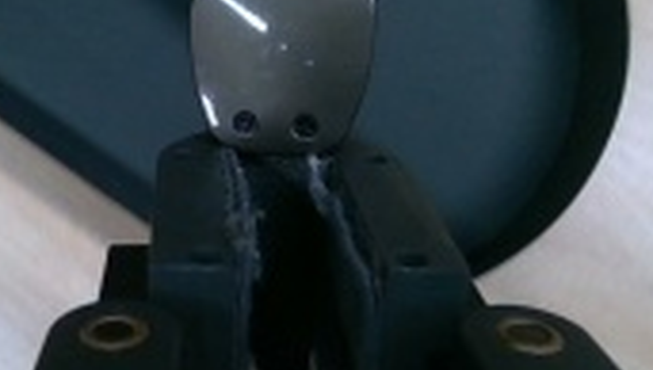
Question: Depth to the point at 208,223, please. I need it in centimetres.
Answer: roughly 8.5 centimetres

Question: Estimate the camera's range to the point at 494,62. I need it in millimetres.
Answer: roughly 265 millimetres

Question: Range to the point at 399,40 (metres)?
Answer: roughly 0.260 metres

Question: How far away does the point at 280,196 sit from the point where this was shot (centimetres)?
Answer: roughly 10.3 centimetres

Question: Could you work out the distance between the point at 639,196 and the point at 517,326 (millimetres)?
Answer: roughly 210 millimetres

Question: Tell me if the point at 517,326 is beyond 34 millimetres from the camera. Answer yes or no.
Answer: yes

